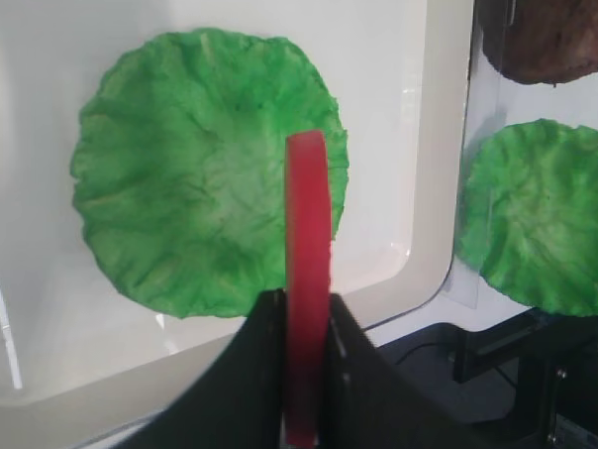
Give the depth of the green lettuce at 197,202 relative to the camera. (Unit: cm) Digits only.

19.5

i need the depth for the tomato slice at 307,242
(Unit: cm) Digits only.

9.7

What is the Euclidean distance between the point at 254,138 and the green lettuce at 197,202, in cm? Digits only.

3.6

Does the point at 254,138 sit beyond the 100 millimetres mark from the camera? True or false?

True

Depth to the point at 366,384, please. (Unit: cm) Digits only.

7.9

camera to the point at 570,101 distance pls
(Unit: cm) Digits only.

34.9

